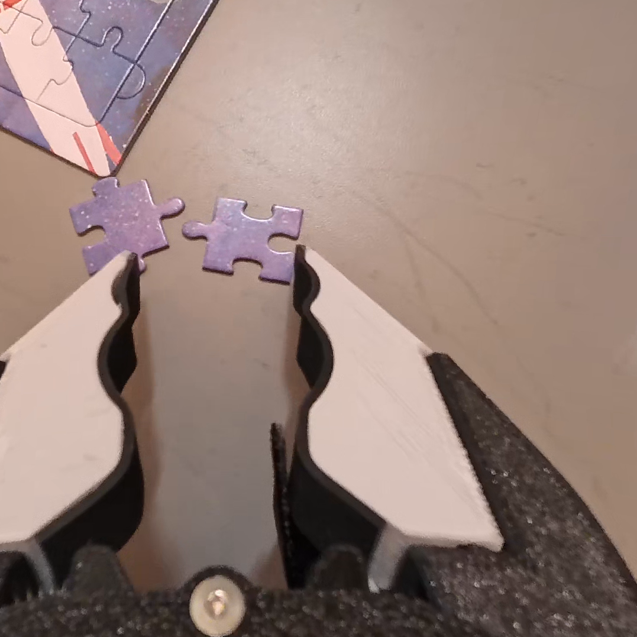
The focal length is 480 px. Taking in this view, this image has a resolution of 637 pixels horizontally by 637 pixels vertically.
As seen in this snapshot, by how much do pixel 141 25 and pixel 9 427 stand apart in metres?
0.170

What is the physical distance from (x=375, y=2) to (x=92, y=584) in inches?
8.11

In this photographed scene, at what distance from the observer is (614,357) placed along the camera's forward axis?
0.575 feet

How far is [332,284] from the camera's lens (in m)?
0.117

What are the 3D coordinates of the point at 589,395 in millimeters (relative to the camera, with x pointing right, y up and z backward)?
(81, -24, -172)

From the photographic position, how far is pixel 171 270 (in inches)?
6.36

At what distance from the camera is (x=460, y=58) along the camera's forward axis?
185 mm

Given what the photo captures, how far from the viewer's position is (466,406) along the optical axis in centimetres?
8.9

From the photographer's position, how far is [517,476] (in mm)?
78

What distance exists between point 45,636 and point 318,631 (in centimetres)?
2.8

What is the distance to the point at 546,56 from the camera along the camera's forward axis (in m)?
0.188

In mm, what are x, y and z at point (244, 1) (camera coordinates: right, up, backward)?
(-31, 123, -179)

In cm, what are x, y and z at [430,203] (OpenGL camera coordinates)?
(3.5, 4.0, -17.6)

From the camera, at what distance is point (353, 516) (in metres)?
0.069

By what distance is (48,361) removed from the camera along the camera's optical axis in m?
0.082
